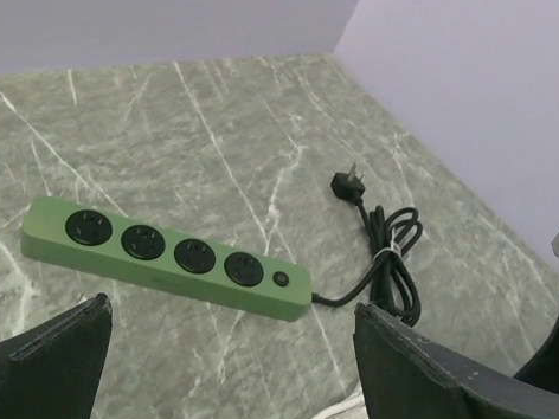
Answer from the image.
(1) If every pixel's x is replaced by image width minus x, does the green power strip then sit to the right or left of the black plug?
Solution: right
(2) If the black plug is nudged a bit to the left in the camera view, does the horizontal gap between it and the green power strip shrink?
Solution: yes
(3) Under the convention that brightness falls off with distance from the lens in a depth image, which object shows up more brightly, the black plug or the green power strip?
Solution: the green power strip
(4) Dragging both straight at the camera, does the green power strip reach it before the black plug?
Solution: yes
